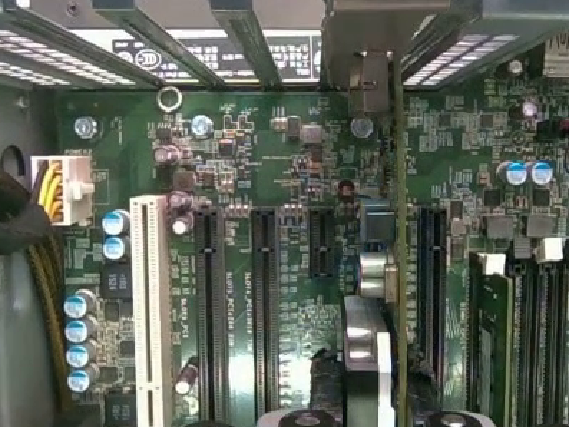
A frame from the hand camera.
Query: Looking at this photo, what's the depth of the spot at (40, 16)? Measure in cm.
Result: 11.1 cm
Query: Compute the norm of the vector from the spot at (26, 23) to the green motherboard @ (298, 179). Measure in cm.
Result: 11.4 cm
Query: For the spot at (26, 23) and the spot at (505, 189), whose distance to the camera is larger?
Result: the spot at (505, 189)
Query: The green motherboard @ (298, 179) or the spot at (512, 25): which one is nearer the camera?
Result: the spot at (512, 25)
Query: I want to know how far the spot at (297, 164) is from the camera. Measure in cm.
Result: 20.9 cm
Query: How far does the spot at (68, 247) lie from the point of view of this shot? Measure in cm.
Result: 21.5 cm
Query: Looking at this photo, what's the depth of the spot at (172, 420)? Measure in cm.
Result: 21.6 cm
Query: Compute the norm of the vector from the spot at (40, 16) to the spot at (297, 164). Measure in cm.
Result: 11.2 cm
